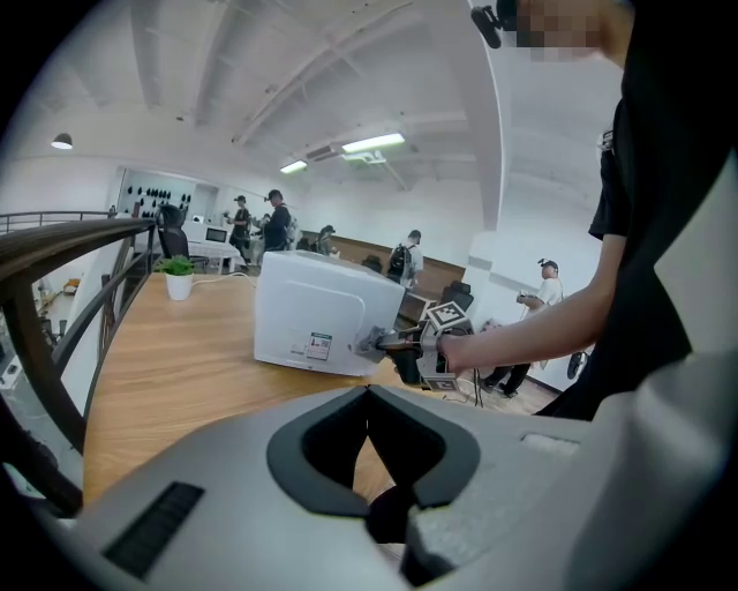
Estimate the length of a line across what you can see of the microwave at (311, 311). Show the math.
Actual size ≈ 30.7 cm
Endpoints: (254, 300), (392, 328)
Size in the image = sqrt((392 - 254)^2 + (328 - 300)^2) = 141 px
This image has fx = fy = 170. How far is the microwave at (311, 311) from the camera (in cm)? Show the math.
Depth = focal length * actual size / size in the image = 170 * 30.7 / 141 = 37.0 cm
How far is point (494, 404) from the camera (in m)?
1.58
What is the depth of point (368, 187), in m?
4.01
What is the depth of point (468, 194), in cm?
282.7
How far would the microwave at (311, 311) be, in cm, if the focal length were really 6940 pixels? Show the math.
Depth = focal length * actual size / size in the image = 6940 * 30.7 / 141 = 1511.0 cm
